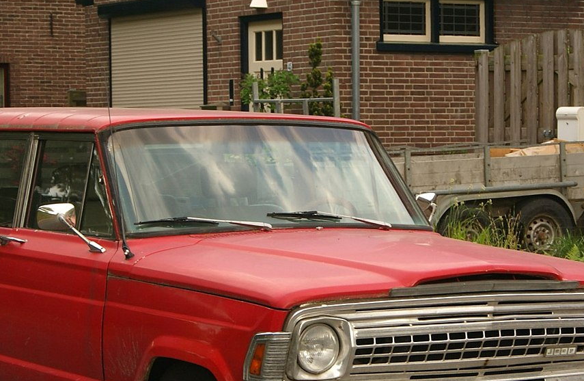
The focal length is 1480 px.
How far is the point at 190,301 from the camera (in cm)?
599

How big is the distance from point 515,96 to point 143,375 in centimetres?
1292

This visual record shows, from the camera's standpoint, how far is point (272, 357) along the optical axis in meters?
5.55

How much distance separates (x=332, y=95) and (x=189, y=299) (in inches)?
520

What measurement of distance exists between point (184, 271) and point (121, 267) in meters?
0.50

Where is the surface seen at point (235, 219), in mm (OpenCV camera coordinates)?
(-259, 136, 6857)

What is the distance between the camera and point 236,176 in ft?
23.0

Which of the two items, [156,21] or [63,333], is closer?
[63,333]

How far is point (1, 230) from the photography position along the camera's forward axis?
753 centimetres

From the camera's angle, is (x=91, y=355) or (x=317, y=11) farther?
(x=317, y=11)

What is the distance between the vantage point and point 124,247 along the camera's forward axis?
656cm

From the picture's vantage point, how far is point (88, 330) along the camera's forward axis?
6.62 meters

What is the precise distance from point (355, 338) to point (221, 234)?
4.11 feet

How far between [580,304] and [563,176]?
958 centimetres

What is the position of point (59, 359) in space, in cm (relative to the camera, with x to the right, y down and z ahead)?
(-107, 78, 682)

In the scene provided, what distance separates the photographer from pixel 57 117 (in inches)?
290

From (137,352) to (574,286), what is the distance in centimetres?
185

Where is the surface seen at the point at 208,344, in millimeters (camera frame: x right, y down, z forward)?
(-329, 606, 5838)

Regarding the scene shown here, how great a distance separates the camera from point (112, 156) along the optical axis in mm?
6880

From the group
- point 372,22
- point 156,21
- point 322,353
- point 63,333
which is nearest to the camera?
point 322,353

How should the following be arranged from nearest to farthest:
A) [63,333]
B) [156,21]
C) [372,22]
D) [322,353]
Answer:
[322,353]
[63,333]
[372,22]
[156,21]

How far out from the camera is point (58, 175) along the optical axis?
726 centimetres
